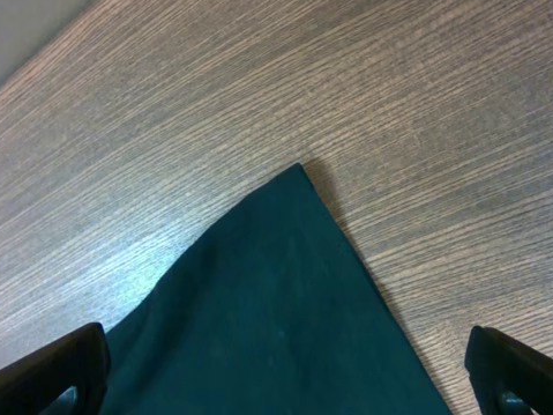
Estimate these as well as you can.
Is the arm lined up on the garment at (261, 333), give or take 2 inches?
nope
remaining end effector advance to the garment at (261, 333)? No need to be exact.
about 10 centimetres
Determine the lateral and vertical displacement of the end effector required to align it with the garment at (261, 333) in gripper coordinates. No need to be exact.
left by 2 centimetres, down by 9 centimetres
